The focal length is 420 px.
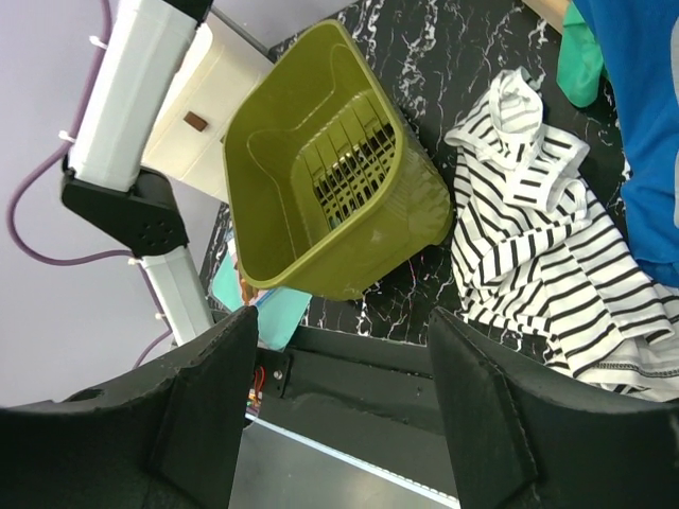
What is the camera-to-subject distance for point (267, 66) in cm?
78.0

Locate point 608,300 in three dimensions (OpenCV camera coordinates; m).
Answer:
(0.243, 0.038, 0.377)

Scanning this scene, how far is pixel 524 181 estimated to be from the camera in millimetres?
451

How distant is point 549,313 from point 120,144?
45.2cm

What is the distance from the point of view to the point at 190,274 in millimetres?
520

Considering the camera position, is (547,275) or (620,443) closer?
(620,443)

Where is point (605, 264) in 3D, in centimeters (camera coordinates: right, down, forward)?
(25.3, 0.5, 39.8)

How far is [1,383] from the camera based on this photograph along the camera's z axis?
702 millimetres

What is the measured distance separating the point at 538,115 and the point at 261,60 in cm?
52.2

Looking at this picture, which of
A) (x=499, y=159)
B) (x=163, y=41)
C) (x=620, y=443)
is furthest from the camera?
(x=499, y=159)

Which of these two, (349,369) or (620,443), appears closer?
(620,443)

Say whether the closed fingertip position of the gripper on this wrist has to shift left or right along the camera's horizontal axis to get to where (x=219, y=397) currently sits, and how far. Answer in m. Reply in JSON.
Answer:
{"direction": "left", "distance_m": 0.030}

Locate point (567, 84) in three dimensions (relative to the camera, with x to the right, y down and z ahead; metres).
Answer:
(0.273, -0.213, 0.502)

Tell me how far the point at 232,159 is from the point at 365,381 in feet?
1.366

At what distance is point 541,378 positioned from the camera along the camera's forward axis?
0.081m

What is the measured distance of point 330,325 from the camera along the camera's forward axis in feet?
2.121

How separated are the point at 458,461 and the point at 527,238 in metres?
0.375

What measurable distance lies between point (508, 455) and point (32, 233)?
887 millimetres

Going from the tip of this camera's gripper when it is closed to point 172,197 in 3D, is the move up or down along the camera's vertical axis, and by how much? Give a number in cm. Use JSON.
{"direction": "up", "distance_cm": 8.7}

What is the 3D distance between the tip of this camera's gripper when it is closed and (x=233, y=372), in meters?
0.045

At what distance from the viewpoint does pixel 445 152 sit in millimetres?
607

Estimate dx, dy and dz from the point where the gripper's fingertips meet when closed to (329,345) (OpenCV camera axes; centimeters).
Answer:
(-2.0, 11.3, 48.8)

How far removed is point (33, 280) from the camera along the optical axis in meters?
0.736

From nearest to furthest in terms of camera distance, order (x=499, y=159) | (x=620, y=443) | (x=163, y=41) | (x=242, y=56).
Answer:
1. (x=620, y=443)
2. (x=163, y=41)
3. (x=499, y=159)
4. (x=242, y=56)

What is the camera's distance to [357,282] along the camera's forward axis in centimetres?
56.0

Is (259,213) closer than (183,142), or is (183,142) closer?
(259,213)

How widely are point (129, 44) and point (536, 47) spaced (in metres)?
0.503
